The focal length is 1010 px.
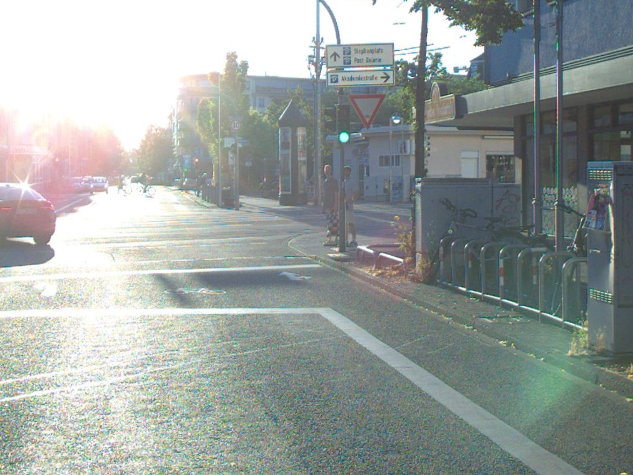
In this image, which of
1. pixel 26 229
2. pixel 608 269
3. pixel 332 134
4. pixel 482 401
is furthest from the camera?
pixel 332 134

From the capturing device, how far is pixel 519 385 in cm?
797

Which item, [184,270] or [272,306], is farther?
[184,270]

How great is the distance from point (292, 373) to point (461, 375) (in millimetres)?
1384

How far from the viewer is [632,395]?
775 cm

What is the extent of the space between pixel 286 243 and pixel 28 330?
15110 mm

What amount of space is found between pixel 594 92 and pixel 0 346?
1131cm

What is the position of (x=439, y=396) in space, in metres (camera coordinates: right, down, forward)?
(0.90, 1.11, 7.47)

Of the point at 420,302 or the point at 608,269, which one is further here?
the point at 420,302

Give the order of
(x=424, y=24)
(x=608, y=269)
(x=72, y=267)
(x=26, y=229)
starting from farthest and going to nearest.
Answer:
(x=26, y=229) → (x=72, y=267) → (x=424, y=24) → (x=608, y=269)

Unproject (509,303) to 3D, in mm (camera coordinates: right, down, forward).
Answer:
(2356, 764, 12400)

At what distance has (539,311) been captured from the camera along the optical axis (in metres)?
11.2

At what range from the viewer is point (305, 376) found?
823 cm

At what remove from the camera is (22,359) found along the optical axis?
29.2 feet

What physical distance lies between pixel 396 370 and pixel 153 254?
13953mm

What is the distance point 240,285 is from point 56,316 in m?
3.98

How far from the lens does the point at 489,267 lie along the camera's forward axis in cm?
1294

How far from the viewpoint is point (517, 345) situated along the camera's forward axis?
9.96 metres

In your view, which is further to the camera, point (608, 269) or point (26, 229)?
point (26, 229)

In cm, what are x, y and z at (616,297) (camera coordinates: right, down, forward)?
(263, 50, 893)

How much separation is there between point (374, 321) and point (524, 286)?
11.9 feet

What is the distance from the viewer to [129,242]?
84.4 ft

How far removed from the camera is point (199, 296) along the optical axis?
1380 centimetres
